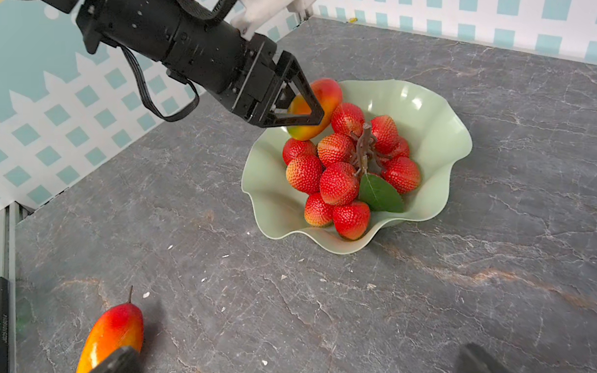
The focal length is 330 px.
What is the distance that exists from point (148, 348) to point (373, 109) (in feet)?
1.145

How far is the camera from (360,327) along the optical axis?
0.934ft

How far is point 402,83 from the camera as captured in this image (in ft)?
1.242

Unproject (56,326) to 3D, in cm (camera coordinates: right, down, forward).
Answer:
(-28.6, 15.4, 39.3)

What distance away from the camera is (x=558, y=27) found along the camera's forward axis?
43.7 centimetres

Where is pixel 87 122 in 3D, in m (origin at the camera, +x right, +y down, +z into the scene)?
(-0.417, -0.119, 0.651)

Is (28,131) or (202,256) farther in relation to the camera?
(28,131)

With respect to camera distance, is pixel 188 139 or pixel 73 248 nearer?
pixel 73 248

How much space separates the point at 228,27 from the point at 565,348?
0.342 metres

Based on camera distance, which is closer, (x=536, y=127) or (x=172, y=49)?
(x=172, y=49)

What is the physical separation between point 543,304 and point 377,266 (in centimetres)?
12.8

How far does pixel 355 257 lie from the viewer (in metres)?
0.328

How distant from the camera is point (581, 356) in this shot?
22.7cm

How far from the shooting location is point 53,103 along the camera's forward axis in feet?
1.979

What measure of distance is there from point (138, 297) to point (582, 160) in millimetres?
484

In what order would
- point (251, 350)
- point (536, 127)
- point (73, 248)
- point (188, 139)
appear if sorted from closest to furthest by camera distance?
point (251, 350)
point (536, 127)
point (73, 248)
point (188, 139)

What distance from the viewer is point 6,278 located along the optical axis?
0.483m

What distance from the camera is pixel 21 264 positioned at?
49.2cm

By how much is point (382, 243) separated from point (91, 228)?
426 mm

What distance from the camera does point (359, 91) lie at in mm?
408

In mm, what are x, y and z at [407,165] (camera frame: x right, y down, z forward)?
(111, -20, 335)

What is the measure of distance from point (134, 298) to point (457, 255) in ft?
1.143

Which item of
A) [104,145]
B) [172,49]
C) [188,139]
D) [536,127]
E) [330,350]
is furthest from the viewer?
[104,145]
